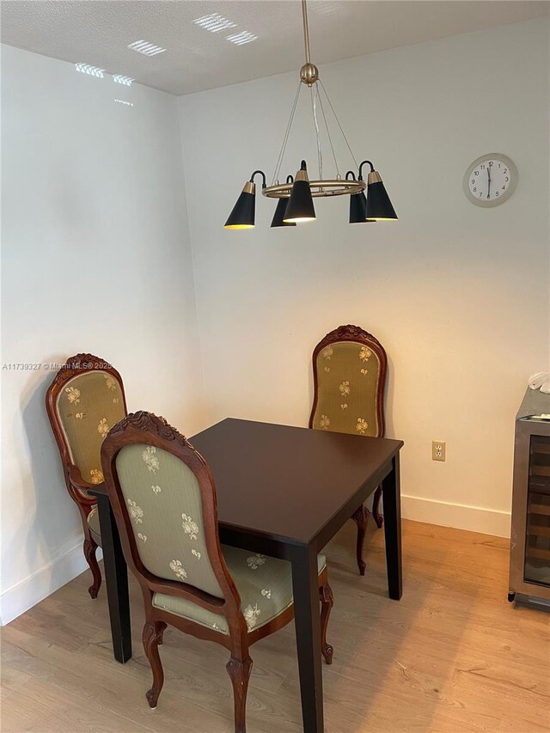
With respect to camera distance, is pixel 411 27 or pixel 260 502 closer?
pixel 260 502

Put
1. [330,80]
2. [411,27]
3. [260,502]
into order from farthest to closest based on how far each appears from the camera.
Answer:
[330,80] > [411,27] > [260,502]

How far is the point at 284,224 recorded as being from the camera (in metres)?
2.11

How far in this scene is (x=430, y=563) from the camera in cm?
283

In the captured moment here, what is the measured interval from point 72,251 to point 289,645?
82.2 inches

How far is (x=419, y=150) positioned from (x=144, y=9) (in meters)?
1.42

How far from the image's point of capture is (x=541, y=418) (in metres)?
2.32

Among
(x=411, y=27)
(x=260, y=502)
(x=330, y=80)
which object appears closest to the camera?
(x=260, y=502)

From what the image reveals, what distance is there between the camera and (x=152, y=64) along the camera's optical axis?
282 centimetres

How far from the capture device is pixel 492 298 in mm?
2812

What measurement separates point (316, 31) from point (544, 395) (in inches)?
74.9

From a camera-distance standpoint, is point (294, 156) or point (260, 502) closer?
point (260, 502)

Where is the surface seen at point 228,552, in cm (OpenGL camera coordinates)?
(-17, -69, -209)

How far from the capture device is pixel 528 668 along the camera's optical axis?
2.12 meters

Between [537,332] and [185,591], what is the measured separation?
6.56 ft

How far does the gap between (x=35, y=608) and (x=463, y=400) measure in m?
2.35

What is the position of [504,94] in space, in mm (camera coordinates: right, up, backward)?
(1052, 1242, -2607)

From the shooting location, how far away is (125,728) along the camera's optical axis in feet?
6.49

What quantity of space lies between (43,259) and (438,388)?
6.88ft

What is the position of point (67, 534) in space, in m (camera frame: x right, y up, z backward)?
(-1.05, -0.85, -2.89)

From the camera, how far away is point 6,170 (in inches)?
98.7

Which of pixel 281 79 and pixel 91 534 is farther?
pixel 281 79

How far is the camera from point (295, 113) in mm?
3119
